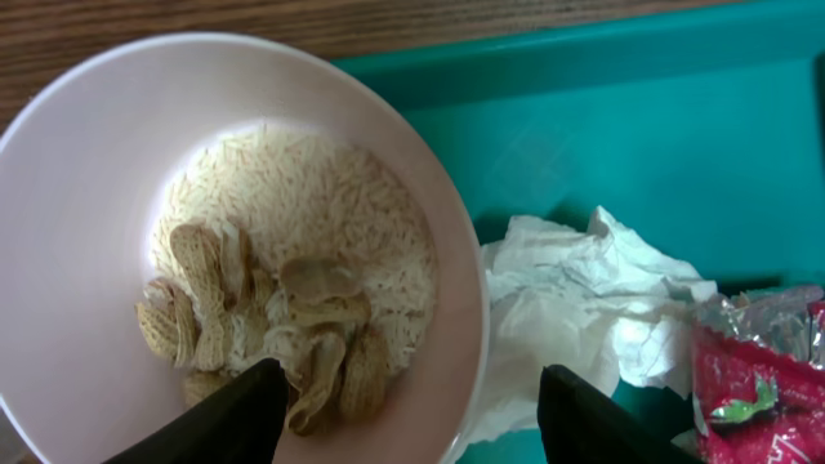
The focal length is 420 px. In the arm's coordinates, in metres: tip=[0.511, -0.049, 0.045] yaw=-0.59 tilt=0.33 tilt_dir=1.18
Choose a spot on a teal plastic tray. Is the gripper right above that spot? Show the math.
Teal plastic tray: at (646, 116)
Where the gripper would land: (417, 331)
Gap right in the picture ≈ 0.067 m
Gap up in the picture ≈ 0.064 m
Picture right, in the arm's axes = (cos(yaw), sin(yaw)) = (cos(-0.59), sin(-0.59)) = (0.831, -0.556)
Picture up, in the arm's axes = (-sin(yaw), cos(yaw)) = (0.556, 0.831)
Move = gap right × picture right + gap up × picture up = 0.067 × (0.831, -0.556) + 0.064 × (0.556, 0.831) = (0.091, 0.016) m
New position = tip + move = (0.511, -0.049) + (0.091, 0.016) = (0.602, -0.033) m
Distance to move = √(0.091² + 0.016²) = 0.092 m
Lined up (within 0.02 m)? 0.092 ≥ 0.02, so no
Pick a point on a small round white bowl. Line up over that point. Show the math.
Small round white bowl: at (101, 137)
Where the gripper would land: (417, 331)
Gap right in the picture ≈ -0.077 m
Gap up in the picture ≈ 0.056 m
Picture right, in the arm's axes = (cos(yaw), sin(yaw)) = (cos(-0.59), sin(-0.59)) = (0.831, -0.556)
Picture up, in the arm's axes = (-sin(yaw), cos(yaw)) = (0.556, 0.831)
Move = gap right × picture right + gap up × picture up = -0.077 × (0.831, -0.556) + 0.056 × (0.556, 0.831) = (-0.033, 0.089) m
New position = tip + move = (0.511, -0.049) + (-0.033, 0.089) = (0.478, 0.040) m
Distance to move = √((-0.033)² + 0.089²) = 0.095 m
Already lined up (within 0.02 m)? 0.095 ≥ 0.02, so no
